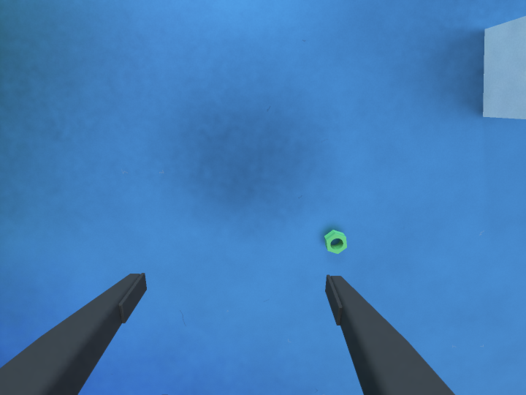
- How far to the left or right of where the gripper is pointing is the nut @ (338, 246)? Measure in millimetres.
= right: 61
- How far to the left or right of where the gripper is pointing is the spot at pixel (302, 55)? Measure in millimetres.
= right: 32
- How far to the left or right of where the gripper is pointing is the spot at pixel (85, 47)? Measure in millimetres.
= left: 84
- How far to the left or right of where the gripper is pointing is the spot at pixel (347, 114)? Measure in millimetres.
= right: 60
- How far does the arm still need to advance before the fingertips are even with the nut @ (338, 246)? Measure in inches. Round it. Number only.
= 3
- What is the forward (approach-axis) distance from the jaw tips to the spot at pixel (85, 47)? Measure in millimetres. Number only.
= 71
